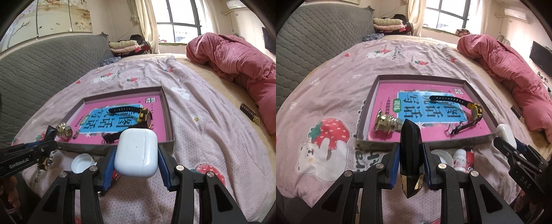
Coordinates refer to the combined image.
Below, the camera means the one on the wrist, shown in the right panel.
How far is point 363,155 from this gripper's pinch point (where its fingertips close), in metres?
0.096

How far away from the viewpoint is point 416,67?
421mm

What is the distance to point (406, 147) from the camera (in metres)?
0.106

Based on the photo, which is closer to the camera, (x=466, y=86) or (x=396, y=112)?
(x=396, y=112)

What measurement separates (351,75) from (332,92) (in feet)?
0.376

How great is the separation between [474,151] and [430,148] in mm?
107

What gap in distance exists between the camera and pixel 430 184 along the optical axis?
63mm

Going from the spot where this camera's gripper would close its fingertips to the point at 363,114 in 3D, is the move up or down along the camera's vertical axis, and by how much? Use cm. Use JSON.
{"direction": "up", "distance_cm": 4.1}

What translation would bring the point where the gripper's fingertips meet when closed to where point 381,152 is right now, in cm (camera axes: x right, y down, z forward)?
(-5.3, 2.5, 4.3)

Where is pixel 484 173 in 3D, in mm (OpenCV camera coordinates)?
(146, 113, 158)

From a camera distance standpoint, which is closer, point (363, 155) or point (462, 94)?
point (363, 155)

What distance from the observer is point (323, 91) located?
0.849 ft

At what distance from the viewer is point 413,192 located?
0.092m

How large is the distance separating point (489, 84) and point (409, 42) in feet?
2.196

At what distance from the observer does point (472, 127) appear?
0.740 feet

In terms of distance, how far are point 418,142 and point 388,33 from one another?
1.926m

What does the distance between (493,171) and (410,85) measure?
0.326m

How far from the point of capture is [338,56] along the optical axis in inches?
19.02

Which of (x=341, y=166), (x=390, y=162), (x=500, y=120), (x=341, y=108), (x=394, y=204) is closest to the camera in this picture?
(x=390, y=162)

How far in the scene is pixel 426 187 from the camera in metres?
0.144

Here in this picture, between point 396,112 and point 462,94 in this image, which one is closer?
point 396,112

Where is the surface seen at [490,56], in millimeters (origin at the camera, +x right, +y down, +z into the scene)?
(605, -480, 551)

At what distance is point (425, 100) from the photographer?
0.273 metres

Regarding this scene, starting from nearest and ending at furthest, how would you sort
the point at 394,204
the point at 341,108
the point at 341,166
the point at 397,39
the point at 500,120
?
the point at 394,204, the point at 341,166, the point at 341,108, the point at 500,120, the point at 397,39

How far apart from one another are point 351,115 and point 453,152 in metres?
0.237

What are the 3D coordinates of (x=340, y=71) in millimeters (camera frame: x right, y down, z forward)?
(-314, -201, 353)

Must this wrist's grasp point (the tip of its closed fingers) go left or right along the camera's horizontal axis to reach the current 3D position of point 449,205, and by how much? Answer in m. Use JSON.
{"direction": "right", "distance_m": 0.020}
